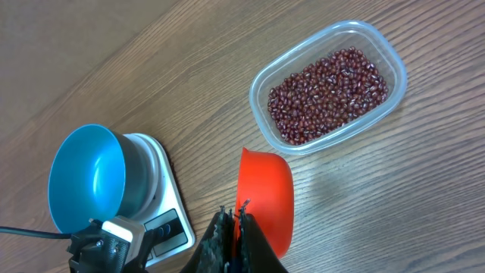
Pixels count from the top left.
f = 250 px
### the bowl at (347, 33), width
roughly 15.8 cm

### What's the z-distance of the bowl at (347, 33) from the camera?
roughly 27.6 cm

